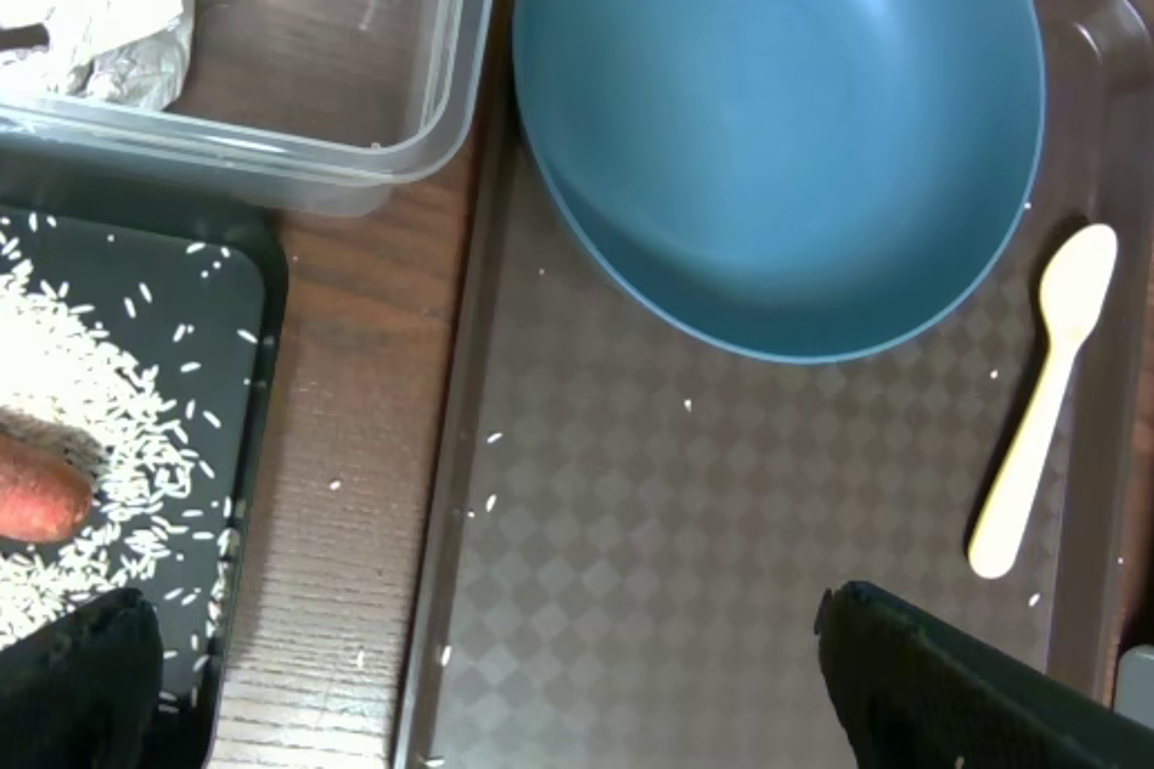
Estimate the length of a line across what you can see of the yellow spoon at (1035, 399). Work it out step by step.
Real span ≈ 16.2 cm
Edge pixels: (978, 573), (1094, 225)
Span in the image = √((1094 - 978)² + (573 - 225)²) = 367 px
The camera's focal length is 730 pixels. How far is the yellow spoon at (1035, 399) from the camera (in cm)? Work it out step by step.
Depth = focal length × real span / span in the image = 730 × 16.2 / 367 = 32.2 cm
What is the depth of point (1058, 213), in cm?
32.3
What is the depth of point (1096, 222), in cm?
32.6
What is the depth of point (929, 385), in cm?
30.9
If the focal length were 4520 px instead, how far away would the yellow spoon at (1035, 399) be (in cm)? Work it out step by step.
Depth = focal length × real span / span in the image = 4520 × 16.2 / 367 = 199.5 cm
